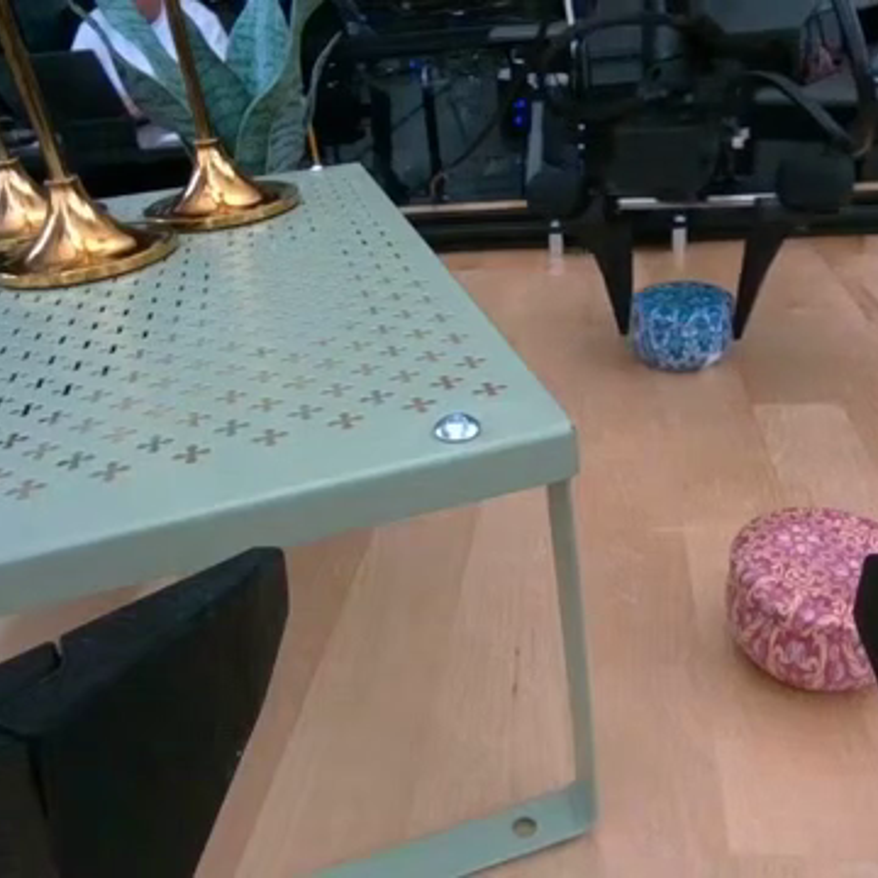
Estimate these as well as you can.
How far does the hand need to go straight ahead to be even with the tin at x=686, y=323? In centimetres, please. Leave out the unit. 38.5
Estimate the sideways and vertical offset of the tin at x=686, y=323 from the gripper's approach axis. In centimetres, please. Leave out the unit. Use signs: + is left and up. (-10.6, -3.8)
